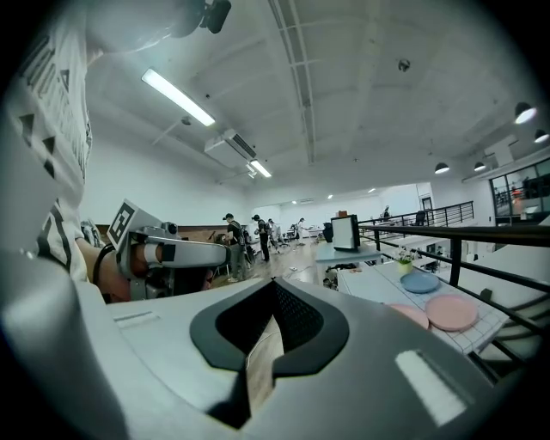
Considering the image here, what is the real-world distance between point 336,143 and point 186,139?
4076 mm

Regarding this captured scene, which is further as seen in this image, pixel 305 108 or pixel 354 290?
pixel 305 108

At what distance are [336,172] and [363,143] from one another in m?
1.38

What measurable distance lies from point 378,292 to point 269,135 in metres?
3.43

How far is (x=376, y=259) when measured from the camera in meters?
1.22

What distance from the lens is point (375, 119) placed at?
2442 mm

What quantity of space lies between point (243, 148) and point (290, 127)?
126.0cm

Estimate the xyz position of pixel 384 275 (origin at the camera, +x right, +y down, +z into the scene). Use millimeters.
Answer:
(806, 452, 745)

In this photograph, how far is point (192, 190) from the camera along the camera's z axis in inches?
117.48

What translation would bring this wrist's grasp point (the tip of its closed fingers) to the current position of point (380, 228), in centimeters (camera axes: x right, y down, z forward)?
(150.3, 14.1, 145.9)

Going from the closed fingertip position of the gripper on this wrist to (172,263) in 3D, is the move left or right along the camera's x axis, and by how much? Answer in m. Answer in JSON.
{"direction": "left", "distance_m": 0.110}

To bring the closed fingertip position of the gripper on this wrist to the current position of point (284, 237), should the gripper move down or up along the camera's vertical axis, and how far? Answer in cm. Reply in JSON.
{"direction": "down", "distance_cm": 97.5}

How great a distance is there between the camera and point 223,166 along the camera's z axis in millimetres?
3632

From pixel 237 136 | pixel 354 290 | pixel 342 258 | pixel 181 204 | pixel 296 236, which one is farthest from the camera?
pixel 296 236

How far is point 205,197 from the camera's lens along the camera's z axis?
11.187 ft

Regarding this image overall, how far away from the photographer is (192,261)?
12.7cm

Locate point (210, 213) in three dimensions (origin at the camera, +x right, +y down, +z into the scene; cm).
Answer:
(-190.7, -3.3, 351.2)

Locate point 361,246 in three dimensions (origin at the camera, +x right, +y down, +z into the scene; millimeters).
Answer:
(1263, 468, 1693)

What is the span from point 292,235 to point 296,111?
457.8cm

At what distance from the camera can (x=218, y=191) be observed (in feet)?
12.81

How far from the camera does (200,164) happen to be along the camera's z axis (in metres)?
3.26

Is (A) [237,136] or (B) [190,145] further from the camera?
(B) [190,145]

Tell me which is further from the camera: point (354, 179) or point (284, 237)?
point (284, 237)

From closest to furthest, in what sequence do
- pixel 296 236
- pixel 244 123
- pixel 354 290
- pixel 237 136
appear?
pixel 354 290 → pixel 237 136 → pixel 244 123 → pixel 296 236

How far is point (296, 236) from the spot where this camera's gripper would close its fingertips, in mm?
5630

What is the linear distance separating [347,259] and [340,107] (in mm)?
3076

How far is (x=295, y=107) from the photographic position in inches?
82.85
